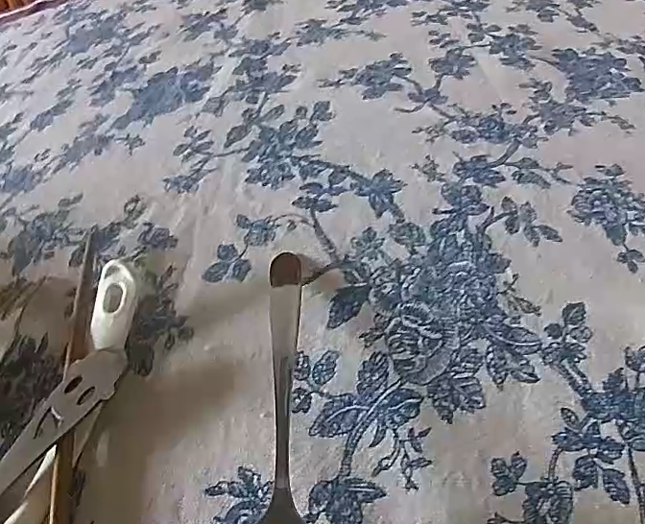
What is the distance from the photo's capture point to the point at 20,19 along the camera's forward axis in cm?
54.6

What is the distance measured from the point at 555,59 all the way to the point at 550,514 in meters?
0.26

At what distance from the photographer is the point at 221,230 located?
218 mm

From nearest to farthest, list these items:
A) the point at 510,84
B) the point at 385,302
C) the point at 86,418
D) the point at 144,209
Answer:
the point at 86,418 → the point at 385,302 → the point at 144,209 → the point at 510,84

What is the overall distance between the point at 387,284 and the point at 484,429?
0.06m

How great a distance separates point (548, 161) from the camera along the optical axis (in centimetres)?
22.9

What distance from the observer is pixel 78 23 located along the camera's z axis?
470mm

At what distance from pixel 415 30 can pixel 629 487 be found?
0.29 m

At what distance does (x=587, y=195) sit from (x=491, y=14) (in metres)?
0.20

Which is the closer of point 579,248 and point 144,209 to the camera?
point 579,248

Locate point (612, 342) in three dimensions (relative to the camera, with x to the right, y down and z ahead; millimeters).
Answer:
(88, 20, 163)

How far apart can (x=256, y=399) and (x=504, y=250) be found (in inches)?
3.82

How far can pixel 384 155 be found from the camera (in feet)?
0.79

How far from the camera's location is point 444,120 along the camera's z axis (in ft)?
0.85

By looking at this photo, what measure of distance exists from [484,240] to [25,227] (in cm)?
19.1

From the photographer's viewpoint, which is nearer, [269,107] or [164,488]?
[164,488]

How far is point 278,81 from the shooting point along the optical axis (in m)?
0.30

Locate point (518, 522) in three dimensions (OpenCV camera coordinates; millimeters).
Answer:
(49, 60, 127)

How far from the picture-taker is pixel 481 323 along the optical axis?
0.566ft

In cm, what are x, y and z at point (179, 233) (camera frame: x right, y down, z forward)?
(-5.4, -1.2, 22.0)

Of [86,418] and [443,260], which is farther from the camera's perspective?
[443,260]

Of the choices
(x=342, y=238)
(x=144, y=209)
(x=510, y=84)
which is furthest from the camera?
(x=510, y=84)

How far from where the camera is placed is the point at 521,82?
28.3cm
